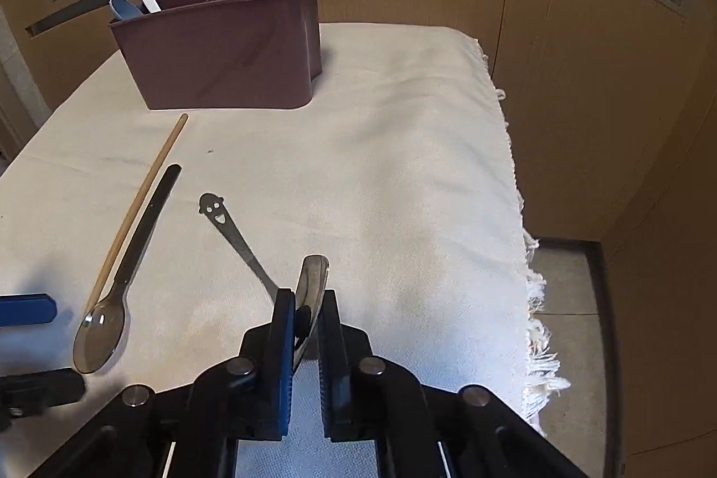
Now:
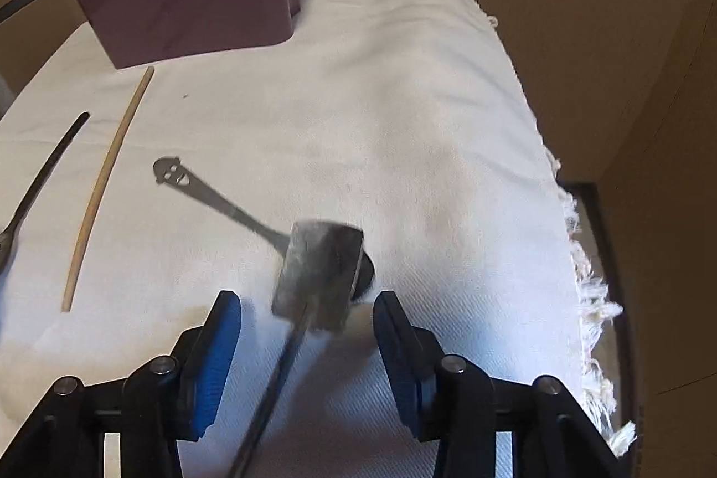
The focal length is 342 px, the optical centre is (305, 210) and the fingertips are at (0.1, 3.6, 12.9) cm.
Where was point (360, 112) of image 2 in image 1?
[359, 190]
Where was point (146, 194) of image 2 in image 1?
[170, 240]
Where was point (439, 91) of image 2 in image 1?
[431, 176]
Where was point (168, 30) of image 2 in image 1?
[199, 81]
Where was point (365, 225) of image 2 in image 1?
[346, 295]
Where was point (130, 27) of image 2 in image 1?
[164, 74]
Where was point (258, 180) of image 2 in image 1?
[264, 244]
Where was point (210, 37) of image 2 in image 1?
[237, 95]
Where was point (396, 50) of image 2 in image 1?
[399, 129]
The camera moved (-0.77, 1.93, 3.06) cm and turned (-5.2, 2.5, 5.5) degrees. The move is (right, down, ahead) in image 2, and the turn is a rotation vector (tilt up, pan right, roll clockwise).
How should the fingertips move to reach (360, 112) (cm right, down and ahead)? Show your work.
Match in image 1: (359, 190)
Lens distortion: too large to triangulate
Estimated depth: about 17.9 cm
Right of the camera: about 3.0 cm
Down from the camera: about -5.3 cm
Offset = (right, down, depth) - fingertips = (3.0, -5.3, 17.9) - (0.1, 3.6, 12.9) = (2.9, -8.9, 5.0) cm
Is that point where the fingertips would close? no
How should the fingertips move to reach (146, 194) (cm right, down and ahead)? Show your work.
Match in image 1: (170, 240)
Lens distortion: too large to triangulate
Estimated depth: about 17.3 cm
Right of the camera: about -8.7 cm
Down from the camera: about -0.9 cm
Offset = (right, down, depth) - fingertips = (-8.7, -0.9, 17.3) - (0.1, 3.6, 12.9) = (-8.8, -4.5, 4.4) cm
Is that point where the fingertips would close? no
